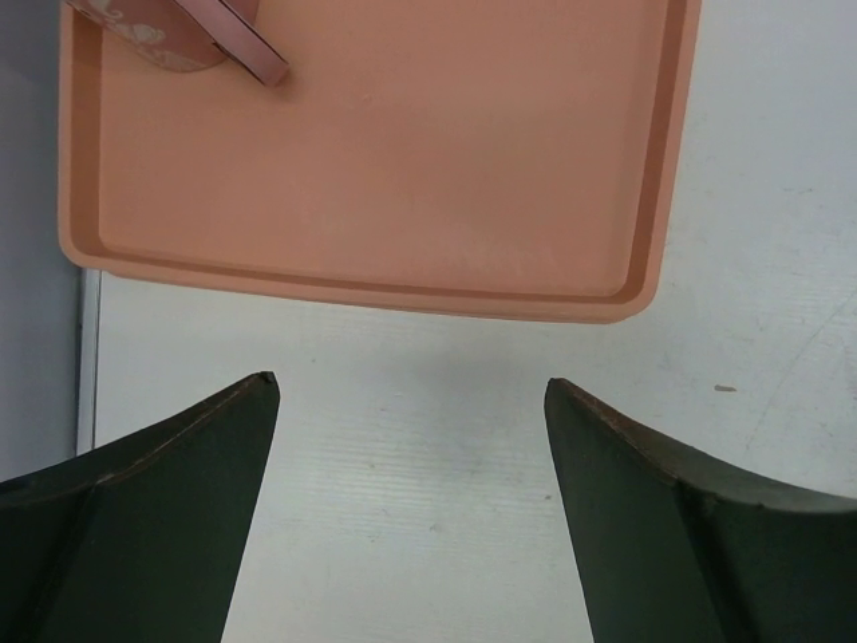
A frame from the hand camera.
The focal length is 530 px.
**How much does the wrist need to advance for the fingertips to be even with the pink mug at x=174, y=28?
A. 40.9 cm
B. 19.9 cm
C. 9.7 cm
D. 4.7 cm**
B

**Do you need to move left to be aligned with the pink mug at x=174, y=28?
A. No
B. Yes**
B

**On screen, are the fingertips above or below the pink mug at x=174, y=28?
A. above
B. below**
B

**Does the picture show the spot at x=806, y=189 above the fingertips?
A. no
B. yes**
B

